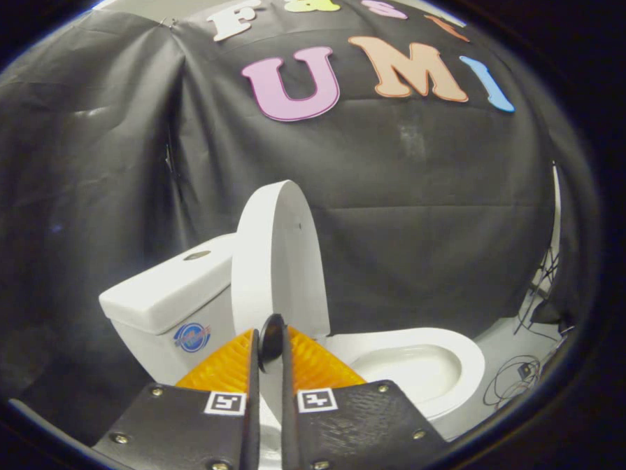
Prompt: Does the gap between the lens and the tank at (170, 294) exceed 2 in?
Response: Yes

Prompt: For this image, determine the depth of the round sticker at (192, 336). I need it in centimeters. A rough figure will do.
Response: 7

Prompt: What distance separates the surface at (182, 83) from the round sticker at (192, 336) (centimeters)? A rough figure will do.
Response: 32

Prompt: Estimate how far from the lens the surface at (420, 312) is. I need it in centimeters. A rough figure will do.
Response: 22

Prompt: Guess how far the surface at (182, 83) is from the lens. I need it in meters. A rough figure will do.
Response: 0.19

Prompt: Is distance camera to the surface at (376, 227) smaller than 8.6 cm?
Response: No

